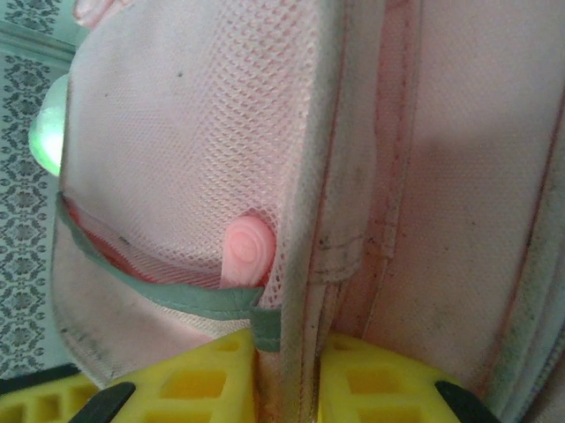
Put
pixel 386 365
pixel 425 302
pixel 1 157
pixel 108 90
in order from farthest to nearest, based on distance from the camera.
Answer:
pixel 1 157, pixel 108 90, pixel 425 302, pixel 386 365

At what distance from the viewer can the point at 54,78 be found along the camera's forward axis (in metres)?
0.692

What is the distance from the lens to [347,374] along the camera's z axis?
0.223 ft

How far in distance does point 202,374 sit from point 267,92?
0.202 ft

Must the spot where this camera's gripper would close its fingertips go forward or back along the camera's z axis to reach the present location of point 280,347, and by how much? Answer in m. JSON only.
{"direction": "back", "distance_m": 0.023}

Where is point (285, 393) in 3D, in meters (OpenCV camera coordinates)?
(0.001, 0.037, 0.071)

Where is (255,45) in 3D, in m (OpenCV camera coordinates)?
(-0.006, -0.038, 0.078)

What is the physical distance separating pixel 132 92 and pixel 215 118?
6.1 centimetres

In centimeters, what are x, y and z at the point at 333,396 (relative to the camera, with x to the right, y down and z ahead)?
(0.9, 3.2, 6.0)

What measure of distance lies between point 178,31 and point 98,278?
0.354ft

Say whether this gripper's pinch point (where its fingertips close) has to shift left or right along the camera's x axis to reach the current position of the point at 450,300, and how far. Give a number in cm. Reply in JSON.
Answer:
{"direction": "right", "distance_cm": 4.2}

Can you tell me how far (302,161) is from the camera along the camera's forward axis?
70 mm

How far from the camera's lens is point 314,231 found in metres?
0.070

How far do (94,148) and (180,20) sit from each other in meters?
0.083

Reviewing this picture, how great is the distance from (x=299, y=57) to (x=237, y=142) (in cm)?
2.5

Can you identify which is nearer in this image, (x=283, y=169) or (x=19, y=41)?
(x=283, y=169)

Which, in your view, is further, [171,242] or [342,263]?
[171,242]

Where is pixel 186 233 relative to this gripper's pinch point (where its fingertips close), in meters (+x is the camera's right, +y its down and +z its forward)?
(-0.029, -0.030, 0.011)

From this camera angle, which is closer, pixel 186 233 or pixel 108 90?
pixel 186 233

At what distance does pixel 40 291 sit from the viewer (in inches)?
23.94

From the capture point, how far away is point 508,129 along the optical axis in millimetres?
81

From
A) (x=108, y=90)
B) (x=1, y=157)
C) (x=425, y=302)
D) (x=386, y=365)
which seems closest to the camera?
(x=386, y=365)

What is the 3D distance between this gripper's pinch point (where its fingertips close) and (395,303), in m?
0.032

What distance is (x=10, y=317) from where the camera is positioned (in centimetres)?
57.4

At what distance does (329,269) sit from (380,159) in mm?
35

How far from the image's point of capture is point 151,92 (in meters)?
0.119

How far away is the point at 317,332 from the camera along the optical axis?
73 mm
